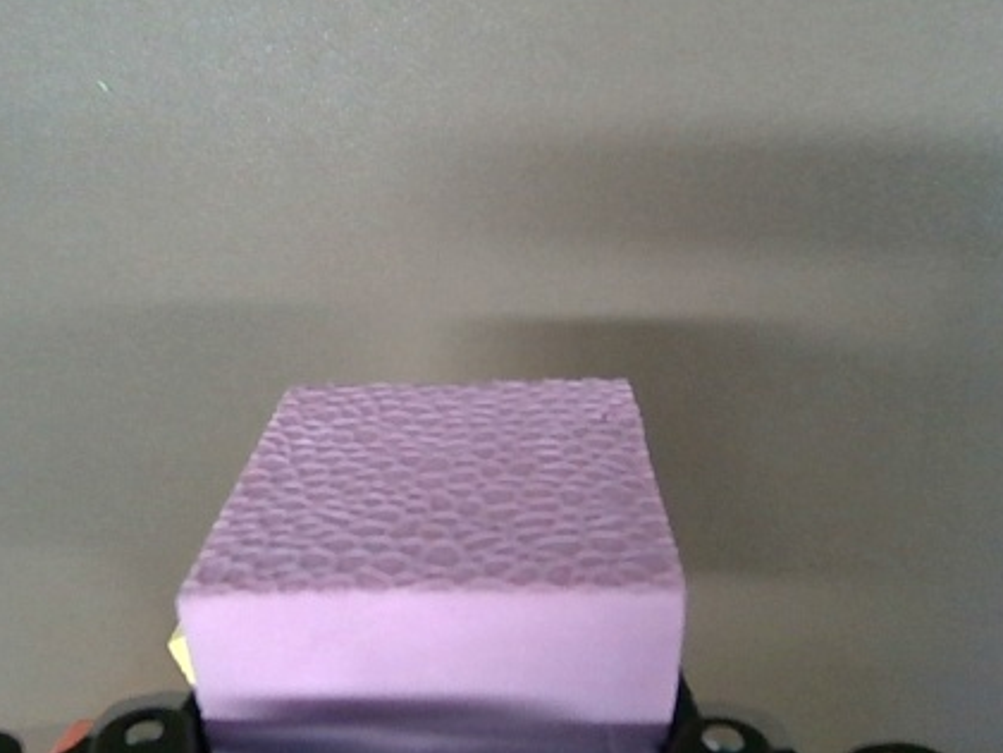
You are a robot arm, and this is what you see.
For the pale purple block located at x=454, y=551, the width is 6cm.
